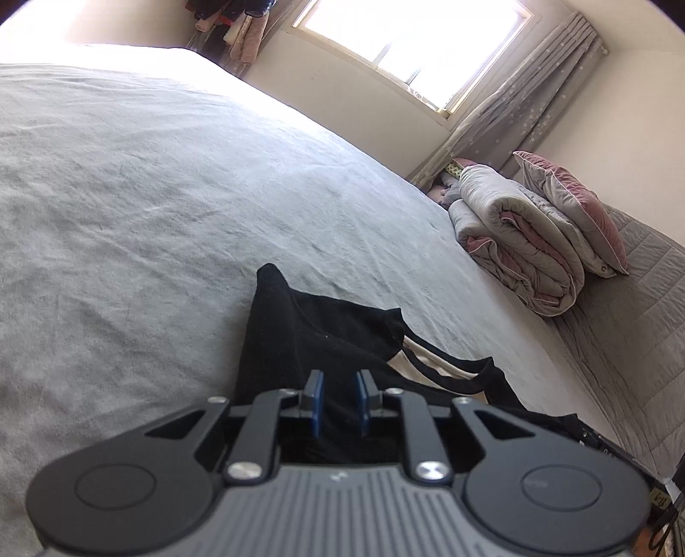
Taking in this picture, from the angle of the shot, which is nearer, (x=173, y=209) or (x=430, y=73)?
(x=173, y=209)

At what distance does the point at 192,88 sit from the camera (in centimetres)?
63.2

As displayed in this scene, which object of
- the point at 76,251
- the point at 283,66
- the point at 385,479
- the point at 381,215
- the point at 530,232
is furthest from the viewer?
the point at 283,66

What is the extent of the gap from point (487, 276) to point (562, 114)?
7.116 ft

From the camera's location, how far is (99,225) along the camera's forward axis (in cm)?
19.1

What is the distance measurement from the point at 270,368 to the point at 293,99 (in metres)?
2.430

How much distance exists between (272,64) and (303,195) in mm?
2175

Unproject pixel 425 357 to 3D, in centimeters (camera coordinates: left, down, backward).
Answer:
(-9.3, 5.8, -32.9)

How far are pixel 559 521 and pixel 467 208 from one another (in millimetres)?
1240

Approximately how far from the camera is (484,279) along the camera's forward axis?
0.821 meters

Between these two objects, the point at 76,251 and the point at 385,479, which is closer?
the point at 385,479

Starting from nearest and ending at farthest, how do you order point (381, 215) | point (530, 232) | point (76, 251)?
1. point (76, 251)
2. point (381, 215)
3. point (530, 232)

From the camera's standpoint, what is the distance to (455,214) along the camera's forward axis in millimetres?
1174

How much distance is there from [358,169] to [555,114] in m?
2.186

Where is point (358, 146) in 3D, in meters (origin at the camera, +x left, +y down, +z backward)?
(-0.158, -1.163, -2.198)

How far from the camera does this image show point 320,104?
6.713 feet

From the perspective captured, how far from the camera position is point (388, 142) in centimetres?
216.7

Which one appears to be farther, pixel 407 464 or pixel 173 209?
pixel 173 209

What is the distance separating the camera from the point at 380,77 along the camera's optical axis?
192.0 cm

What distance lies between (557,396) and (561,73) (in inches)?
101.02

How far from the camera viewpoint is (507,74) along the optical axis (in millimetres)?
1706

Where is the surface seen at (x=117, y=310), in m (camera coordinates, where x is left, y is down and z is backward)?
(0.131, 0.005, -0.158)

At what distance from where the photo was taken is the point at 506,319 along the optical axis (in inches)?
26.00
